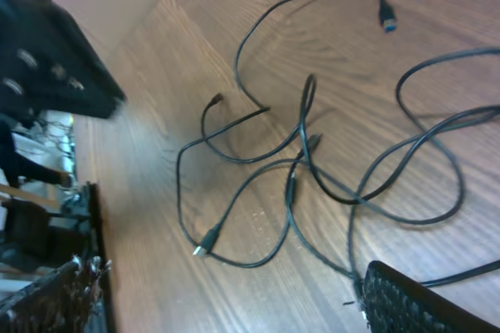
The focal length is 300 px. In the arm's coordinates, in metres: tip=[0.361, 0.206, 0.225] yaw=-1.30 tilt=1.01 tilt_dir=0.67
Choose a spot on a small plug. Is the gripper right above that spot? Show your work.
Small plug: at (210, 239)
Spot straight below the gripper: (369, 302)
Offset right in the image: about -0.186 m
Offset up in the image: about 0.082 m
Image right, in the arm's axes = (cos(yaw), sin(yaw)) = (cos(-1.30), sin(-1.30)) = (0.267, -0.964)
Image up, in the arm's axes = (-sin(yaw), cos(yaw)) = (0.964, 0.267)
Move = offset right * image right + offset up * image up = -0.186 * (0.267, -0.964) + 0.082 * (0.964, 0.267) = (0.029, 0.201) m
Goal = tip + move = (0.361, 0.206) + (0.029, 0.201) = (0.390, 0.407) m
Length of the move = sqrt(0.029^2 + 0.201^2) = 0.203 m
Lined up (within 0.02 m)? 0.203 >= 0.02, so no
